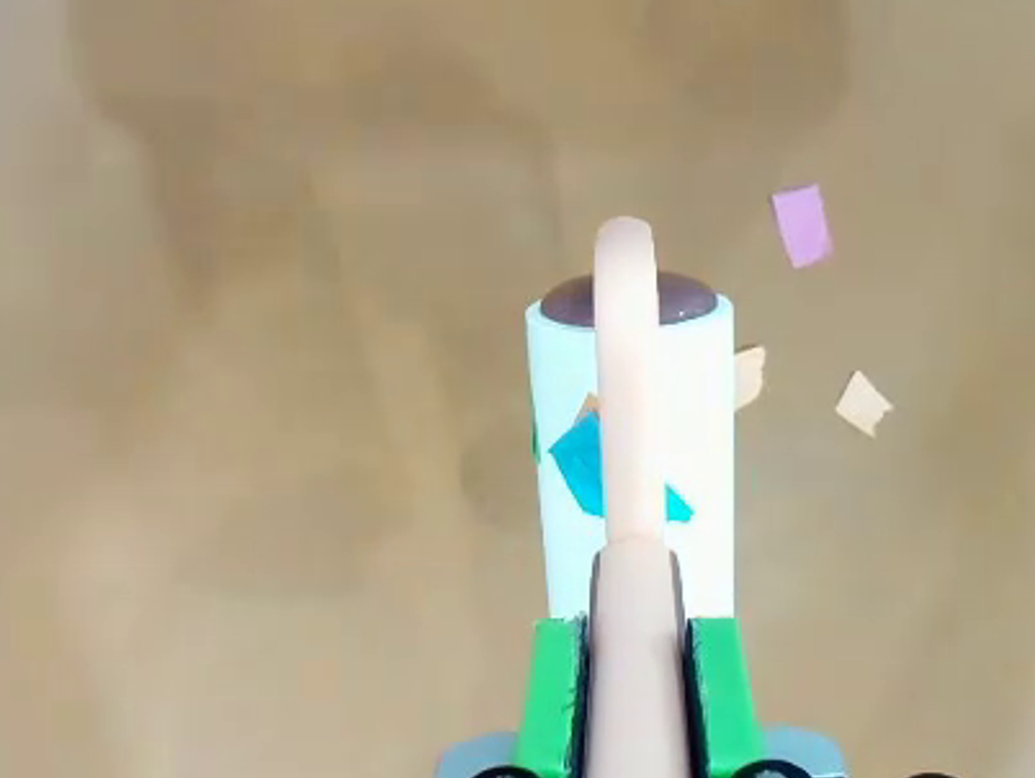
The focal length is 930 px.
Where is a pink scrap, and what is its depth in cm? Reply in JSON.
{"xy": [801, 222], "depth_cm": 35.5}
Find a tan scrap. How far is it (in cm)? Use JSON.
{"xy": [861, 405], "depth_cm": 38.6}
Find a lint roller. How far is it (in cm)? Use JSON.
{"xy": [693, 413], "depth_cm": 18.6}
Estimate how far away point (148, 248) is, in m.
0.232
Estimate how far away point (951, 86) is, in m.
0.393
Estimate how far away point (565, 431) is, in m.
0.186
